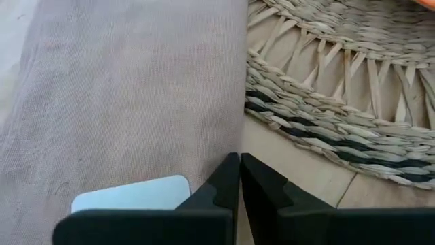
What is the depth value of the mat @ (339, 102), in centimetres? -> 11.7 cm
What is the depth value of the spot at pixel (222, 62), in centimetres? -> 12.4 cm
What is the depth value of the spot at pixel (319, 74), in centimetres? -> 12.2 cm
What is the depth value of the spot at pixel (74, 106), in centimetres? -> 11.9 cm
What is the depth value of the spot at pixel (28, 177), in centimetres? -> 10.8 cm
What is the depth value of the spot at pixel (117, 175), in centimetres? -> 11.1 cm
